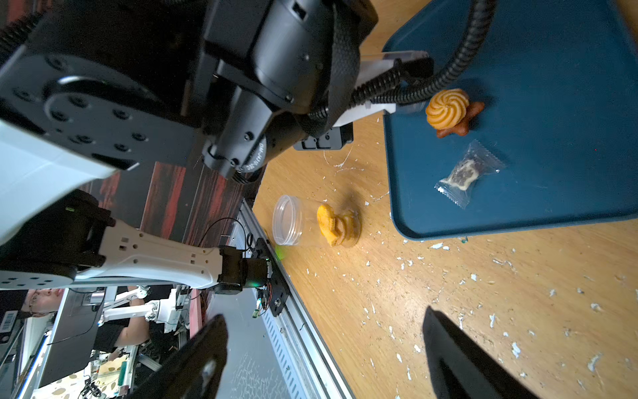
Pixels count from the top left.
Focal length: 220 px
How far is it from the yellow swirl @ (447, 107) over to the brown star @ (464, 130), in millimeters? roughly 36 millimeters
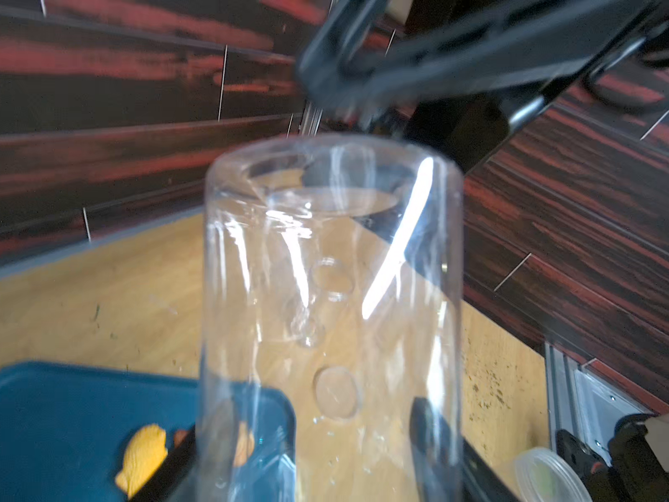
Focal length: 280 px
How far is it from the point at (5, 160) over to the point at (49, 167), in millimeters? roughly 39 millimeters
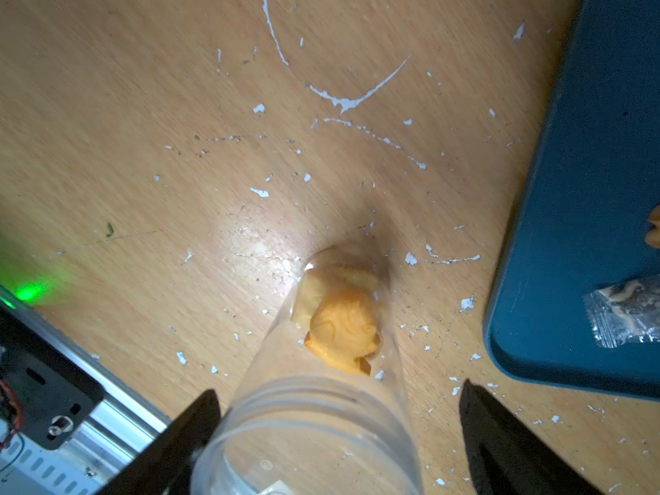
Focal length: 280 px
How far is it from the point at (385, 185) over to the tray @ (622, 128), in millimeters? roughly 134 millimeters
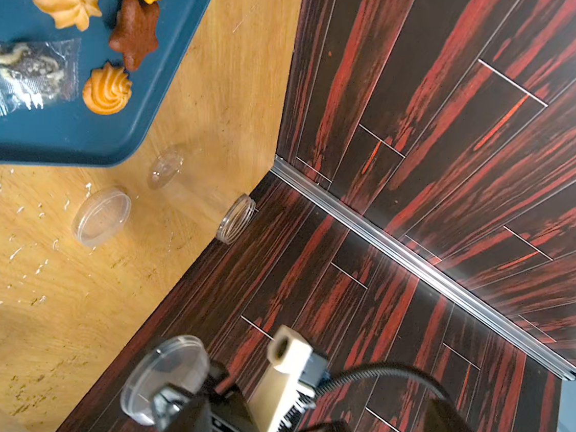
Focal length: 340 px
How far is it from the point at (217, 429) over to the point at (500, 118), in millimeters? roughly 563 millimeters
